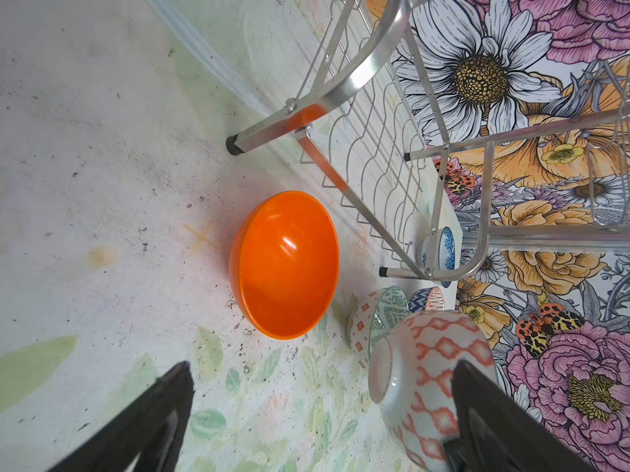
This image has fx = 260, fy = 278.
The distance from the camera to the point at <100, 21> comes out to 169 mm.
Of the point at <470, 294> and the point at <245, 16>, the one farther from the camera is the point at <470, 294>.
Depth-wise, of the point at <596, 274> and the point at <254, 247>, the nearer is the point at <254, 247>.
